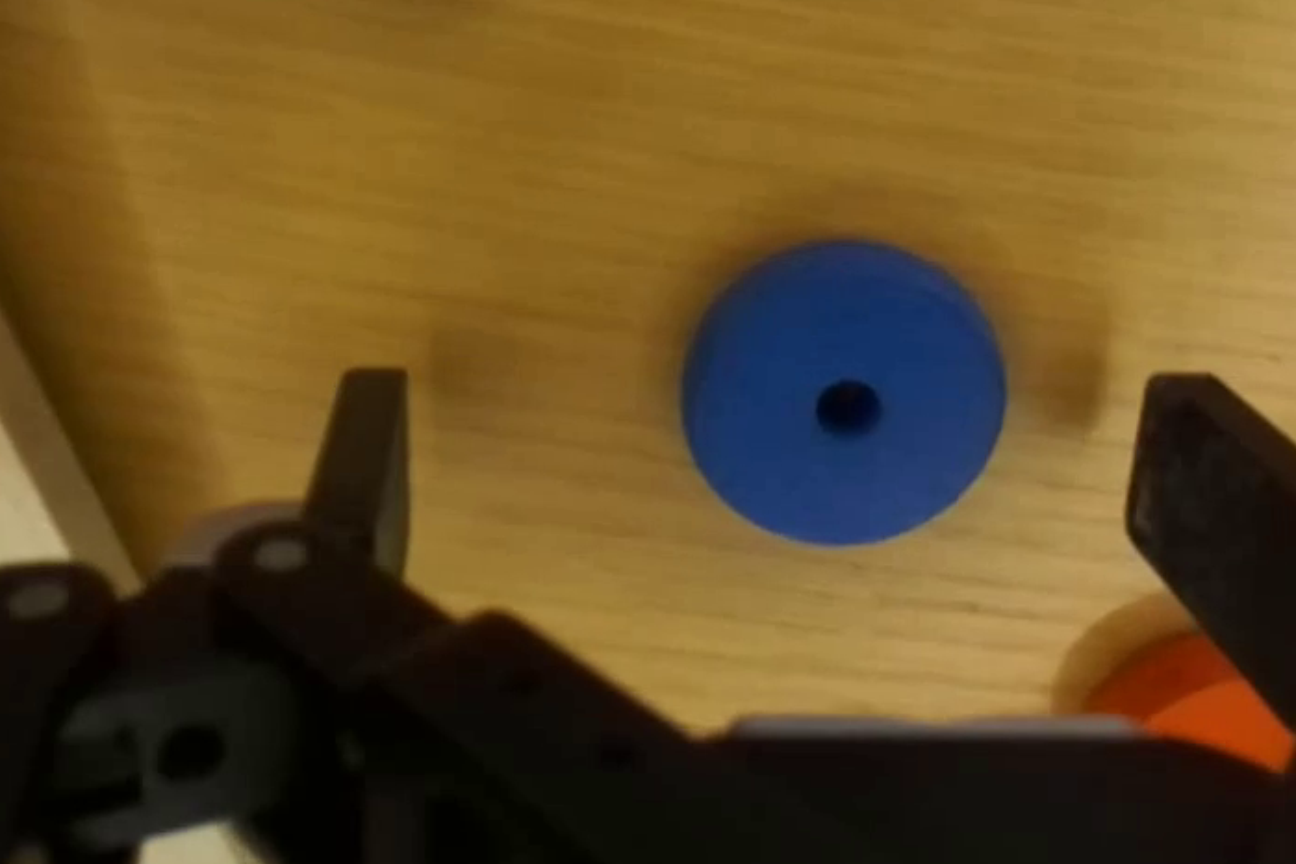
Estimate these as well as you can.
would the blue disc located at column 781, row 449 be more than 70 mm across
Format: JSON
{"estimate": false}
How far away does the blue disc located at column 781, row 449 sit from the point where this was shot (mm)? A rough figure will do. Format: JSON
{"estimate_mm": 158}
